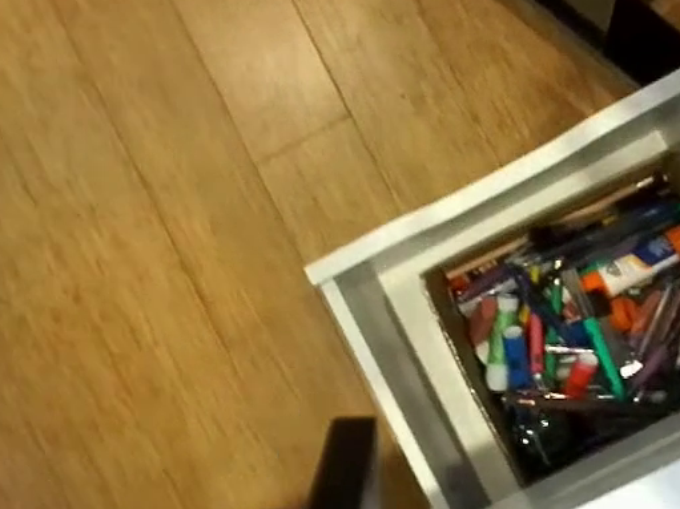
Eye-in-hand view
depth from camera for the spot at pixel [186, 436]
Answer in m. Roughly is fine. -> That's 1.22 m.
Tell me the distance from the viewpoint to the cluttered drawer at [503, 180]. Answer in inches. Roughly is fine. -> Its depth is about 30 in.
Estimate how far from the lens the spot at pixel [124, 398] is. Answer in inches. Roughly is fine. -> The spot at pixel [124, 398] sits about 49 in away.
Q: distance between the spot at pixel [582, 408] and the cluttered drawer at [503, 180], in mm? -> It comes to 195 mm.
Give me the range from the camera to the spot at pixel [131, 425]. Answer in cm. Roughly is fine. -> 123 cm from the camera.
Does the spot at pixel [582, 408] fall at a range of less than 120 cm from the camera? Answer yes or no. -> Yes
